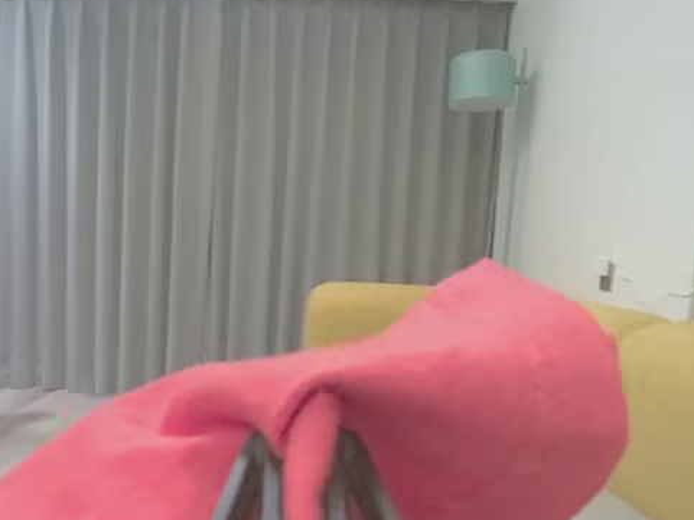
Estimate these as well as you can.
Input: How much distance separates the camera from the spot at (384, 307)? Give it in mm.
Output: 2779 millimetres
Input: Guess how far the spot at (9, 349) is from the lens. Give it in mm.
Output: 3586 millimetres
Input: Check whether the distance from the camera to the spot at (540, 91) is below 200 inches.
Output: Yes
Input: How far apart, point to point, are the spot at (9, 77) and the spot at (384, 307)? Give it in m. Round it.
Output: 2.32 metres
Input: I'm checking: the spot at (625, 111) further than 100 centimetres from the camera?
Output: Yes
